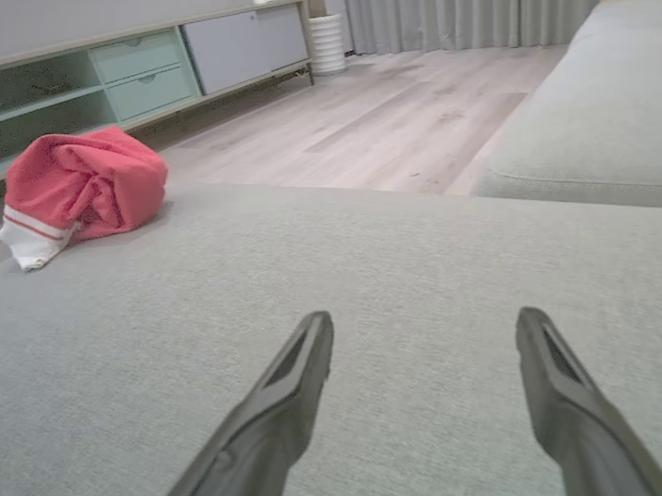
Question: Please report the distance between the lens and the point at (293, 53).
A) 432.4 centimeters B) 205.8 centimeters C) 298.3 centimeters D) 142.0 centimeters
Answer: C) 298.3 centimeters

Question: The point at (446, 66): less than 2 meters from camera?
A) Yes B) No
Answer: B) No

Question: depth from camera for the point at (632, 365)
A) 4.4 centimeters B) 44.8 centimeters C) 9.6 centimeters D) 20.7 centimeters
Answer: D) 20.7 centimeters

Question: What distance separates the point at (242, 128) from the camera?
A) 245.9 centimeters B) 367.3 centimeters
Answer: A) 245.9 centimeters

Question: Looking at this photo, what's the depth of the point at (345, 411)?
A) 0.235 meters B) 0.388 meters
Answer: A) 0.235 meters

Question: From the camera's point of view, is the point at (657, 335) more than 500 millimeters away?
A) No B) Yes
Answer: A) No

